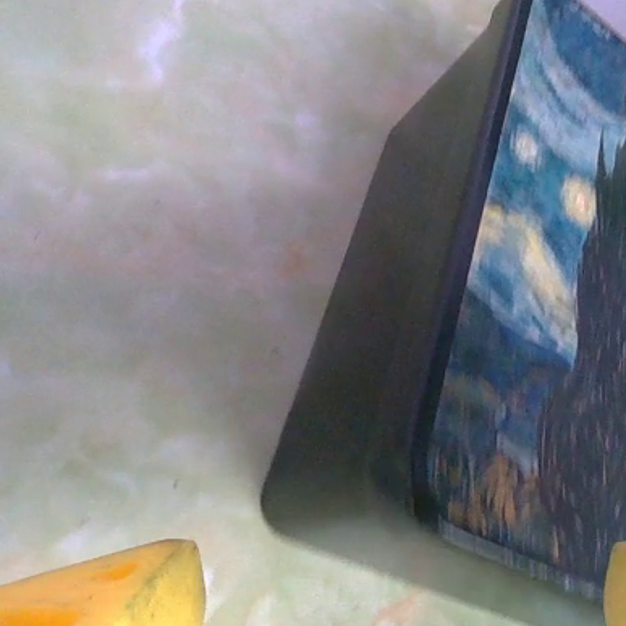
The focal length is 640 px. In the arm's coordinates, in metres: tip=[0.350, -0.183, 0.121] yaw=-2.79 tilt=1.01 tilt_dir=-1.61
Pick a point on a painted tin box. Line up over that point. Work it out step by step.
Painted tin box: pixel (596, 335)
Where the gripper would land: (207, 559)
Offset right in the picture ≈ 0.069 m
Offset up in the picture ≈ 0.055 m
Picture right, in the arm's axes = (cos(yaw), sin(yaw)) = (cos(-2.79), sin(-2.79)) = (-0.939, -0.344)
Picture up, in the arm's axes = (-sin(yaw), cos(yaw)) = (0.344, -0.939)
Move = offset right × picture right + offset up × picture up = 0.069 × (-0.939, -0.344) + 0.055 × (0.344, -0.939) = (-0.046, -0.075) m
Goal = tip + move = (0.350, -0.183) + (-0.046, -0.075) = (0.304, -0.258) m
Distance to move = √((-0.046)² + (-0.075)²) = 0.088 m
Lined up before moving (within 0.02 m)? 0.088 ≥ 0.02, so no
